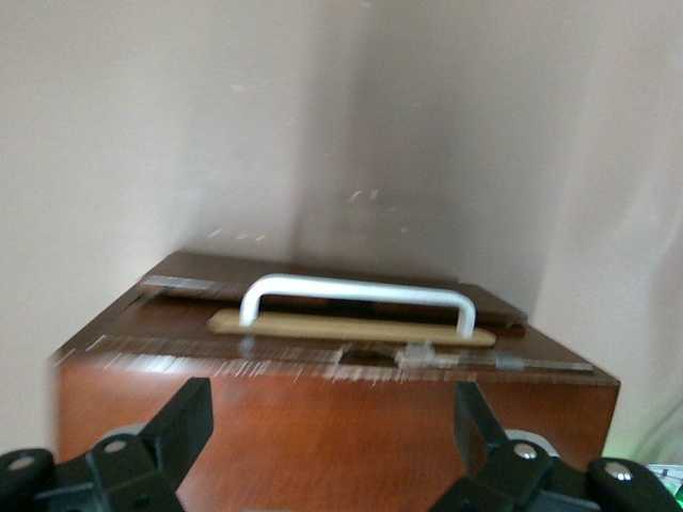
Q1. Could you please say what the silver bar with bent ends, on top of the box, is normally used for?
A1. Gripping to lift or pull

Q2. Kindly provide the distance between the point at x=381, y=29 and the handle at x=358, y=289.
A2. around 27.3 cm

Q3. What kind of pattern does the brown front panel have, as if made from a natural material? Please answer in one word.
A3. Woodgrain

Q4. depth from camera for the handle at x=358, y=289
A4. around 28.2 cm

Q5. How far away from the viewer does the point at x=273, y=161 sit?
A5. around 40.9 cm

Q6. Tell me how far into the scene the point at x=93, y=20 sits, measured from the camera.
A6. around 35.9 cm

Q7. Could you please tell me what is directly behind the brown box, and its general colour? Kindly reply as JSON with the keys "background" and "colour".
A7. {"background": "wall", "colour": "off-white"}

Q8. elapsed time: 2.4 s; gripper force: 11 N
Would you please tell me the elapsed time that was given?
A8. 2.4 s

